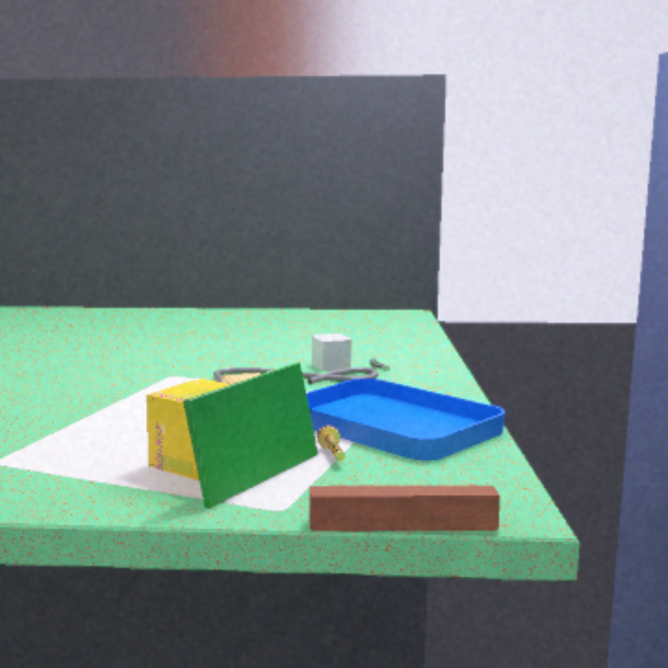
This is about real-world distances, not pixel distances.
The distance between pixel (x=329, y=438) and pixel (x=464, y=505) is 6.5 in.
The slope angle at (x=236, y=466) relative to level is 76°.
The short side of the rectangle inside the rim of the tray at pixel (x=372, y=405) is 4.7 in.
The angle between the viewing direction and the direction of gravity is 78°.
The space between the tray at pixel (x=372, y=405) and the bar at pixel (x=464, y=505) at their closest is 4.4 in.
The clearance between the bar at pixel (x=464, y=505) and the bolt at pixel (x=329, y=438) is 3.8 in.
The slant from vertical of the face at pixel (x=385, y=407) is 89°.
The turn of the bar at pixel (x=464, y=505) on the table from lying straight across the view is 5°.
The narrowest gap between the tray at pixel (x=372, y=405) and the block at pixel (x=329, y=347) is 4.1 in.
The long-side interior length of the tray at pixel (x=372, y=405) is 6.3 in.
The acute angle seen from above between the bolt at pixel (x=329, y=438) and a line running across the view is 78°.
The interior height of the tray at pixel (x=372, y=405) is 0.6 in.
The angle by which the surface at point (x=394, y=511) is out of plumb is 0°.
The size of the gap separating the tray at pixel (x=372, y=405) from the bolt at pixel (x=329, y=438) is 0.7 in.
